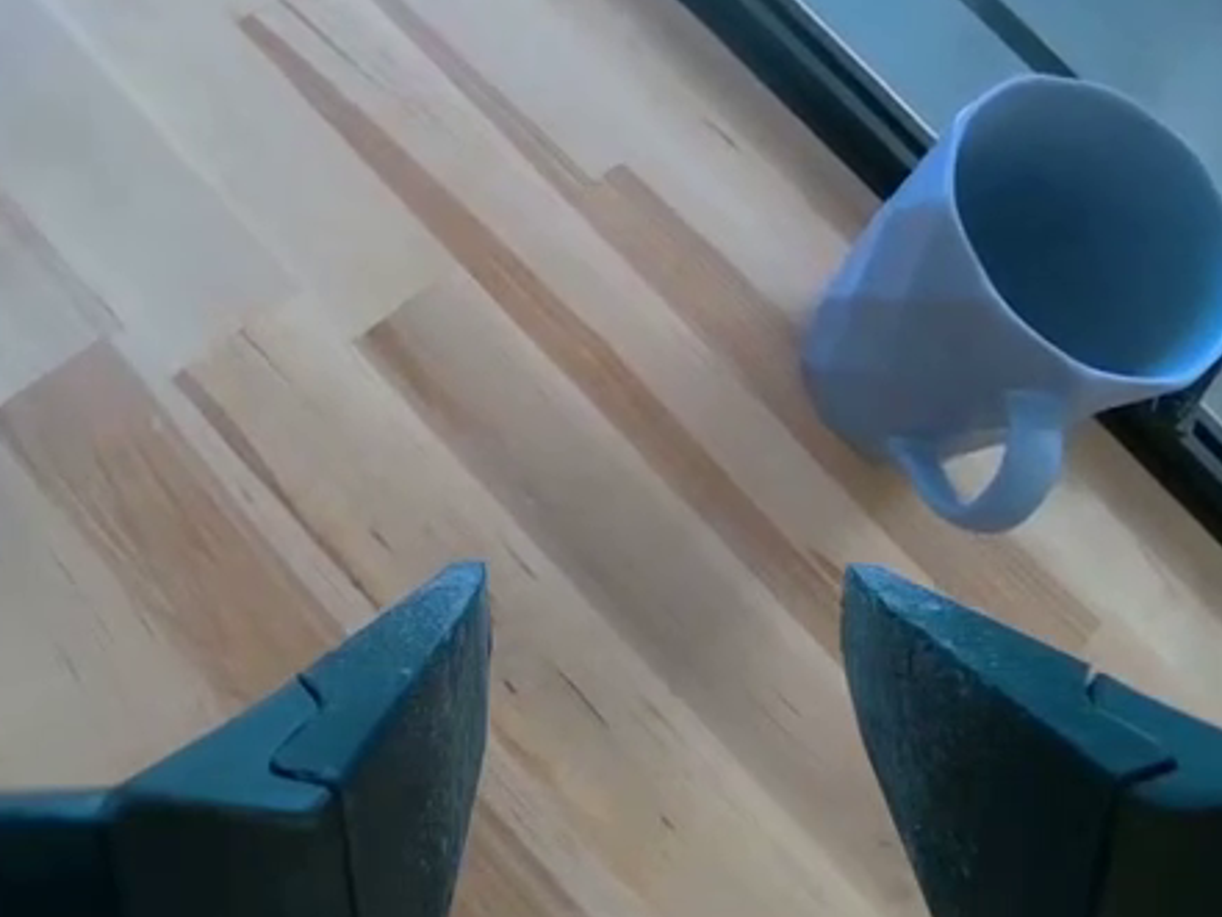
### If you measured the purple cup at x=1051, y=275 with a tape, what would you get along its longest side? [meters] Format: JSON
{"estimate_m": 0.11}

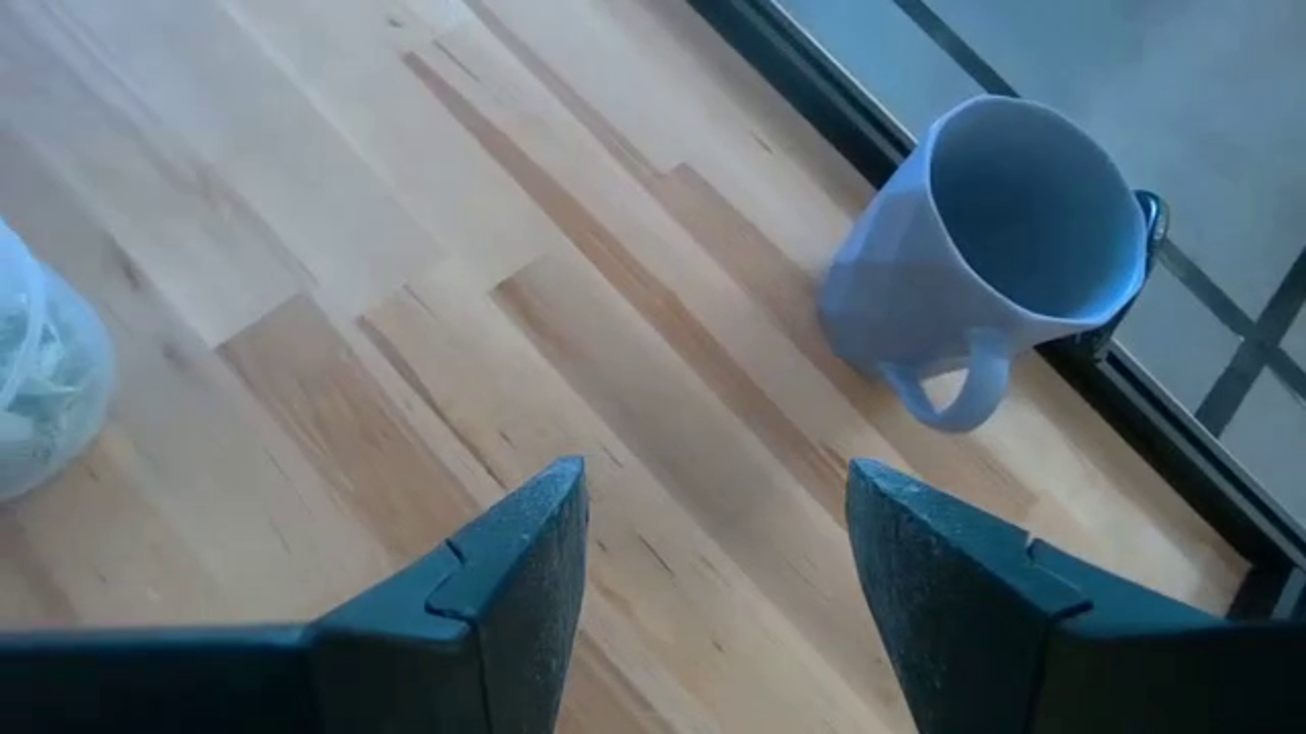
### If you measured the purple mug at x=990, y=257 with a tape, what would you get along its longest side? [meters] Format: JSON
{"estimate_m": 0.11}

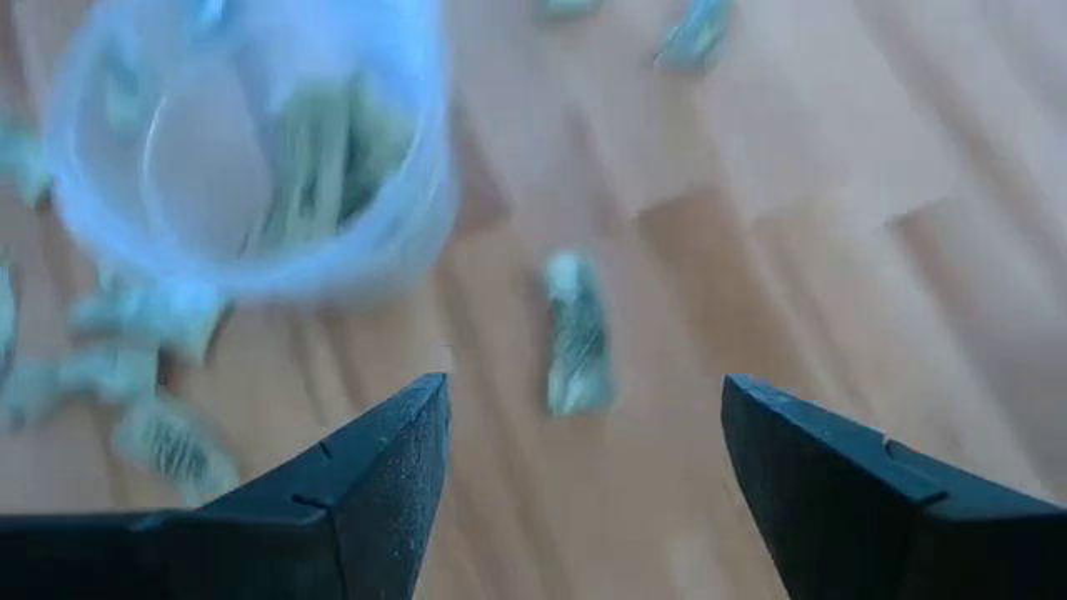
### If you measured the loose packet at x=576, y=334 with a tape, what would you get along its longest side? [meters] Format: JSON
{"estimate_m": 0.06}

